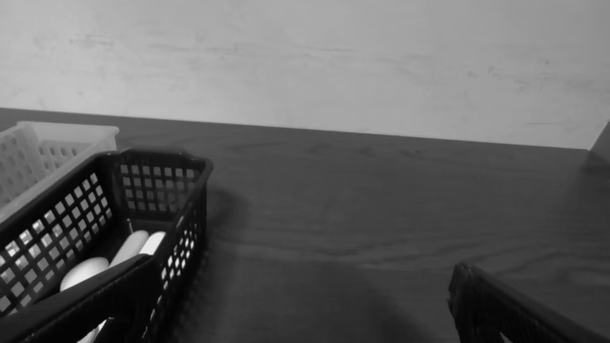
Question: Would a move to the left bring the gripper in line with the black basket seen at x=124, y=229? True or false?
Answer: true

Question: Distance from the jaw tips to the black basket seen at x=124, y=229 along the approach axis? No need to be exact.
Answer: 22 centimeters

